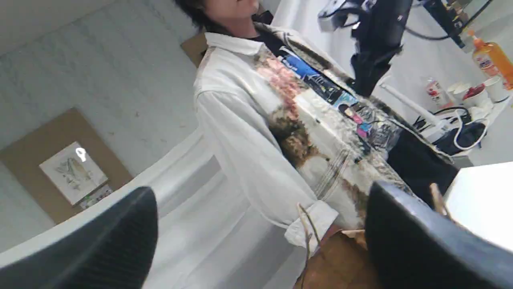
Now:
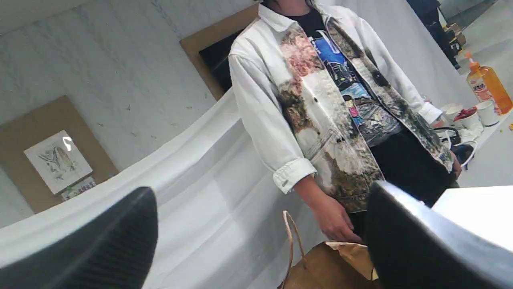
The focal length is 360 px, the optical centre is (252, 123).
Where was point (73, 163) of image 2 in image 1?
[88, 173]
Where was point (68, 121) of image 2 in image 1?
[79, 132]
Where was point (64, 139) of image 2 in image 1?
[77, 150]
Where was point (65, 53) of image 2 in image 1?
[70, 66]
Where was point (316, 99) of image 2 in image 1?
moved
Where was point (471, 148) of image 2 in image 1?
[483, 126]
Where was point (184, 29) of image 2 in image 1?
[184, 31]
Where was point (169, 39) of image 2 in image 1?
[171, 43]
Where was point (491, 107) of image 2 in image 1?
[500, 82]
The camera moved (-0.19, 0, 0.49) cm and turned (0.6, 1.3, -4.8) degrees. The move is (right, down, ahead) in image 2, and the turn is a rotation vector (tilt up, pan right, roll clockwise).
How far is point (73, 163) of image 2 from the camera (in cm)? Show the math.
In image 1: (88, 173)
Lens distortion: small
With the camera's turn undone = (88, 173) rotated by (-0.6, -1.3, 4.8) degrees = (74, 163)
Shift in x = 74 - 73 = 1 px, too small to triangulate
Depth by eye ~ 313.3 cm
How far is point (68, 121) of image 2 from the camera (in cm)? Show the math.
In image 1: (79, 132)
Lens distortion: small
With the camera's turn undone = (79, 132) rotated by (-0.6, -1.3, 4.8) degrees = (69, 121)
Shift in x = 69 - 68 = 1 px, too small to triangulate
Depth by eye ~ 316.9 cm
